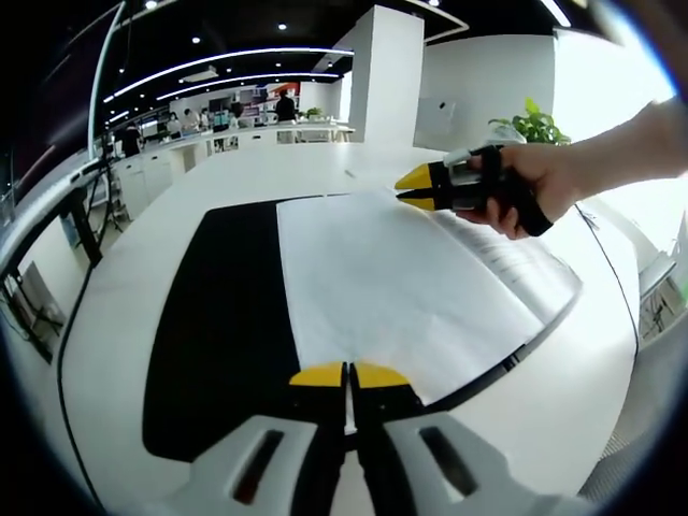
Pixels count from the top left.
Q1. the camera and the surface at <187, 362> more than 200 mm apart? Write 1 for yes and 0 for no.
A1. 0

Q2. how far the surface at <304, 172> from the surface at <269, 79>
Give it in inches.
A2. About 266.9 in apart.

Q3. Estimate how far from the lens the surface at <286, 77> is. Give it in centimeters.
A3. I'd say 482.0 cm.

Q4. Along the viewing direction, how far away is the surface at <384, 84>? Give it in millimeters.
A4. Roughly 2144 mm.

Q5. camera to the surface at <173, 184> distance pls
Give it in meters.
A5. 0.439 m or so.

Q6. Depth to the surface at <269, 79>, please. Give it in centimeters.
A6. 465.5 cm.

